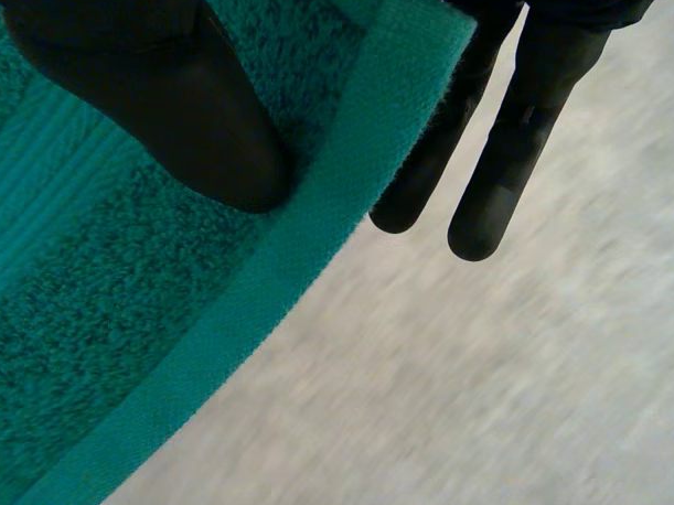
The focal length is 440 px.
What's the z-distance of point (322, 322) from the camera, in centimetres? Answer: About 53.7 cm
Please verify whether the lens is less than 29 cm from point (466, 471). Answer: No
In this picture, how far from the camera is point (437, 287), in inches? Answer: About 21.8 in
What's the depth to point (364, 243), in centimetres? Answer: About 53.2 cm
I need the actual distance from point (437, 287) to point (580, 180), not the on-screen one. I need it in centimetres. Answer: About 23.3 cm
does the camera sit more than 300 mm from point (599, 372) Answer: Yes
